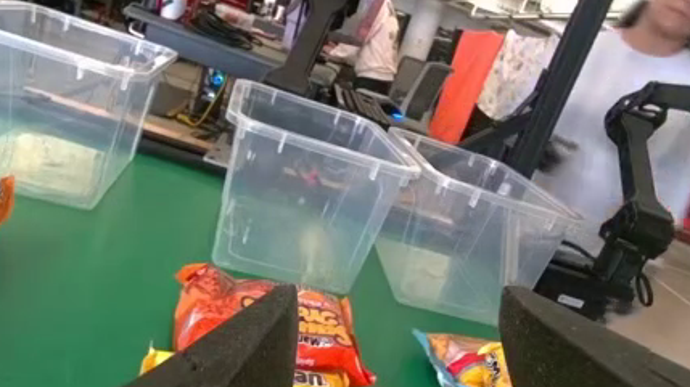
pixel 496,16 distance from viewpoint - 4.849 metres
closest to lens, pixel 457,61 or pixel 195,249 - pixel 195,249
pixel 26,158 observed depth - 0.491 metres
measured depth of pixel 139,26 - 1.121 metres
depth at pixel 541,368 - 0.086 metres
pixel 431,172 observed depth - 0.502 metres
